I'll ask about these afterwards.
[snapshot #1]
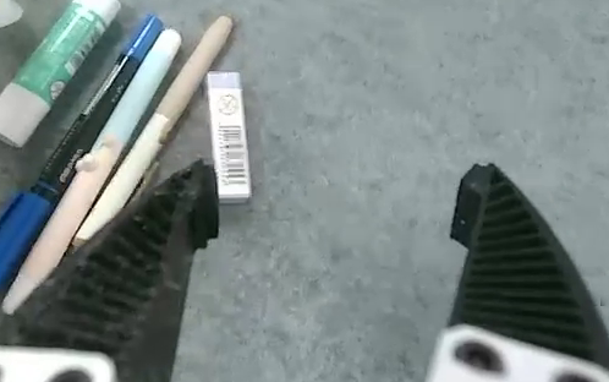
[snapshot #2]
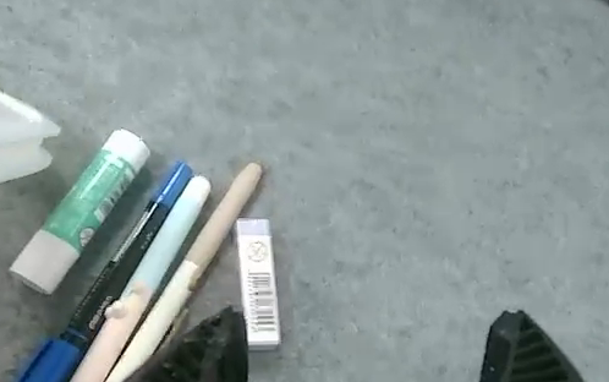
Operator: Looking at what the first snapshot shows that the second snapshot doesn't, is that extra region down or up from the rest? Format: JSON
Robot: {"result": "down"}
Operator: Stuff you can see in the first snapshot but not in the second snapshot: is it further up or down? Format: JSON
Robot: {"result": "down"}
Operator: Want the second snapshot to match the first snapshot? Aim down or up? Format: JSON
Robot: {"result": "down"}
